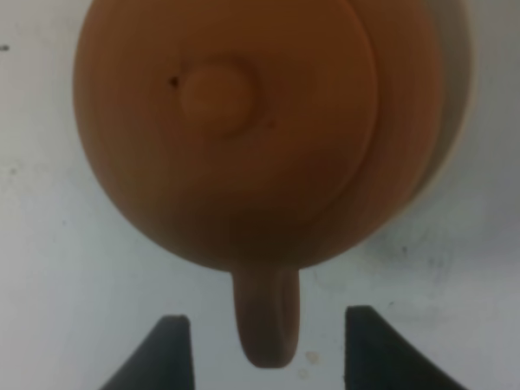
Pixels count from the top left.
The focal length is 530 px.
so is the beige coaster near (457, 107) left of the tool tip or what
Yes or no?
No

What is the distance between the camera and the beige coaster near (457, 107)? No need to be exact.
~6 inches

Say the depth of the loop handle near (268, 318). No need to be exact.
~5 inches

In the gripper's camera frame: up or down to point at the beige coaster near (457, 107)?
Up

